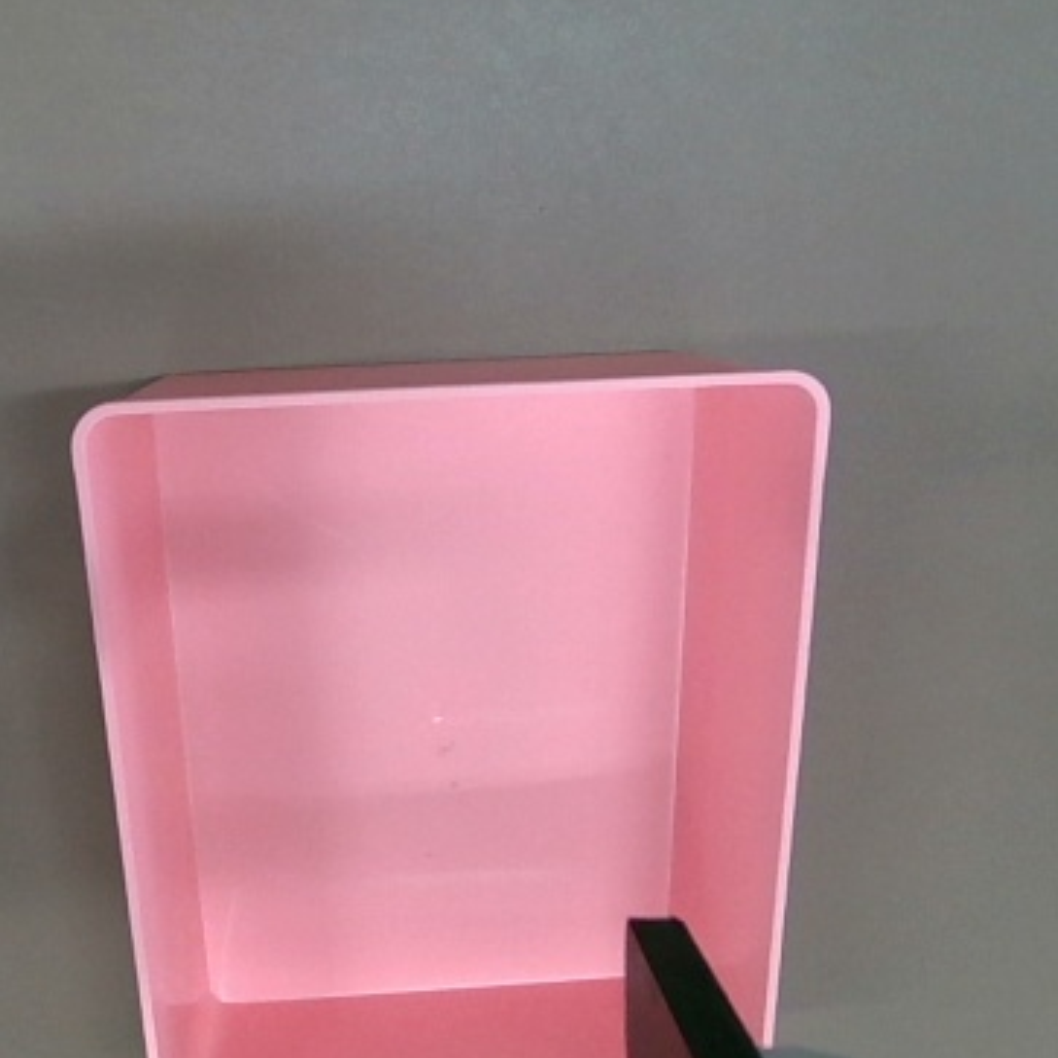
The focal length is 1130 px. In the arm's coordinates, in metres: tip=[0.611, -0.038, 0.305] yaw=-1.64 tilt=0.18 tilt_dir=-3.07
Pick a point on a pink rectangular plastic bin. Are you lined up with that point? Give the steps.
Pink rectangular plastic bin: at (456, 628)
Where the gripper would land: (313, 460)
Gap right in the image ≈ 0.058 m
Gap up in the image ≈ -0.075 m
Image right, in the arm's axes = (cos(yaw), sin(yaw)) = (cos(-1.64), sin(-1.64)) = (-0.069, -0.998)
Image up, in the arm's axes = (-sin(yaw), cos(yaw)) = (0.998, -0.069)
Move = gap right · image right + gap up · image up = 0.058 · (-0.069, -0.998) + (-0.075) · (0.998, -0.069) = (-0.079, -0.053) m
Goal = tip + move = (0.611, -0.038) + (-0.079, -0.053) = (0.532, -0.091) m
Distance to move = √((-0.079)² + (-0.053)²) = 0.095 m
Lined up (within 0.02 m)? 0.095 ≥ 0.02, so no
